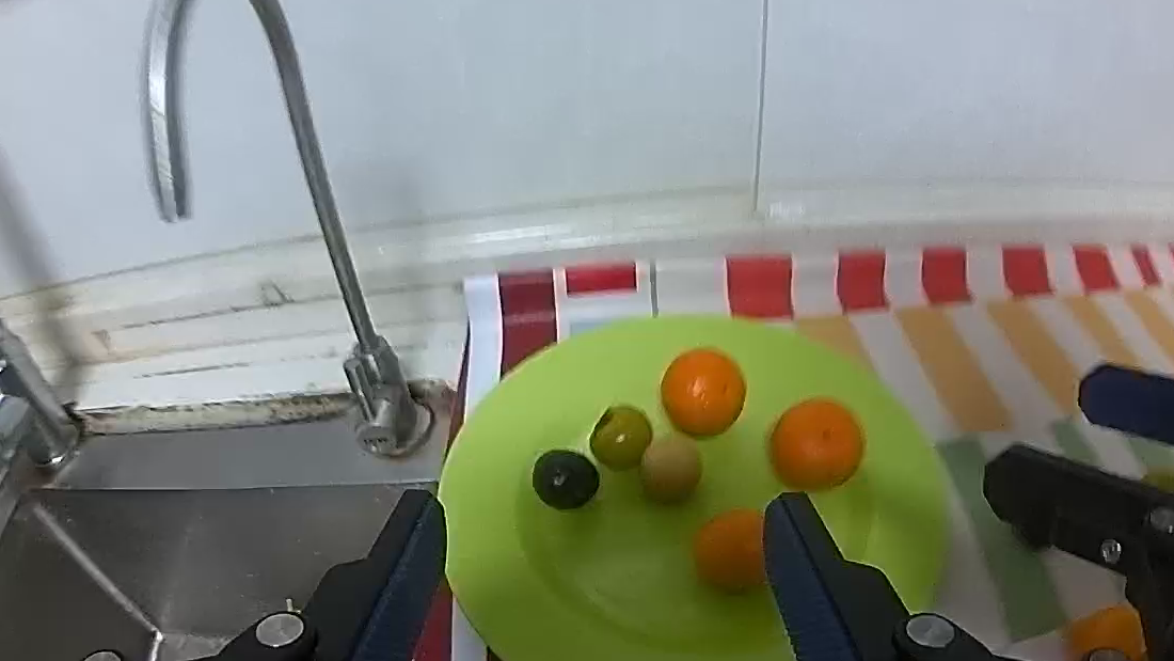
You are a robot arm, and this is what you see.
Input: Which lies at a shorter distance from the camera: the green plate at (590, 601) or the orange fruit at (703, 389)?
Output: green plate
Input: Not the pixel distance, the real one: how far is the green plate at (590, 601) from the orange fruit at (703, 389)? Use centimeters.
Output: 11
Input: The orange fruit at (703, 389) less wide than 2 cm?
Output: No.
